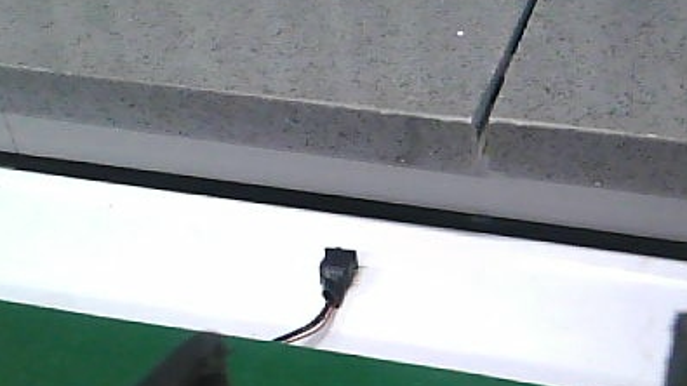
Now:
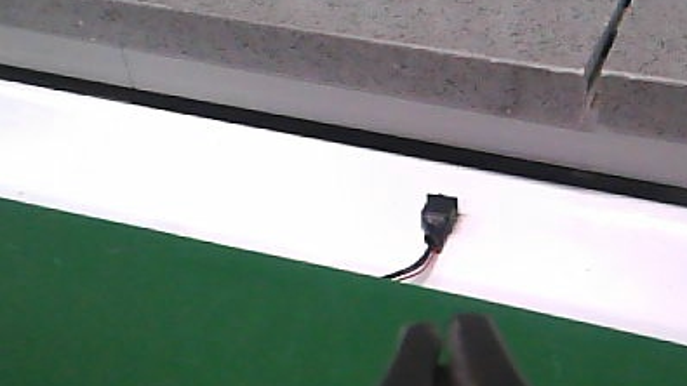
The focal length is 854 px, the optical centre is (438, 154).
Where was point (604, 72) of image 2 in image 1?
[491, 119]
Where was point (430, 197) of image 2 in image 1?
[328, 251]
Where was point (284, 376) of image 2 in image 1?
out of view
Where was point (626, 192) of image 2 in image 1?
[523, 234]
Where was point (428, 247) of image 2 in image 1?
[327, 303]
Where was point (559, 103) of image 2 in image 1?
[450, 151]
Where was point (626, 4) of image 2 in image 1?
[513, 51]
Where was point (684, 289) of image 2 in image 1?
[579, 329]
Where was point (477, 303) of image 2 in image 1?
[369, 361]
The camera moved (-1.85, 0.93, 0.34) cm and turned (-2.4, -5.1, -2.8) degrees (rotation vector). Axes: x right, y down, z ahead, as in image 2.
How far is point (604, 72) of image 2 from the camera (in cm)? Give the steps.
Same point in image 1: (491, 119)
Lens distortion: small
With the camera's turn undone = (491, 119) rotated by (2.4, 5.1, 2.8) degrees = (571, 87)
Disparity in x = 571 - 604 = -33 px
Pixels from centre = 571 - 438 = 133 px
Depth = (focal length × move right - pixels from centre × move ahead) / disparity = (854 × (-1.85) - 133 × 0.34) / (-33) = (-1579.9 - 45.22) / (-33) = -1625.12 / (-33) = 49.2 cm
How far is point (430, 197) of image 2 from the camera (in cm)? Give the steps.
Same point in image 1: (328, 251)
Lens distortion: small
With the camera's turn undone = (328, 251) rotated by (2.4, 5.1, 2.8) degrees = (401, 211)
Disparity in x = 401 - 430 = -29 px
Pixels from centre = 401 - 438 = -37 px
Depth = (focal length × move right - pixels from centre × move ahead) / disparity = (854 × (-1.85) - (-37) × 0.34) / (-29) = (-1579.9 - (-12.58)) / (-29) = -1567.32 / (-29) = 54.0 cm
